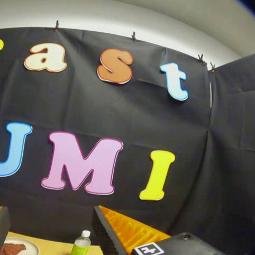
The distance from the small green bottle at pixel (79, 249) to the spot at pixel (111, 145) is 52.0 cm.
The distance from the spot at pixel (23, 53) to the spot at pixel (9, 247) is 111.2 cm.
The distance from the spot at pixel (117, 25) to the spot at pixel (83, 35) is 35.6 cm.
The distance from the spot at pixel (162, 75) to the spot at pixel (47, 104) is 65.5 cm.
Of the small green bottle at pixel (79, 249) and the spot at pixel (47, 104), nearest the camera position is the small green bottle at pixel (79, 249).
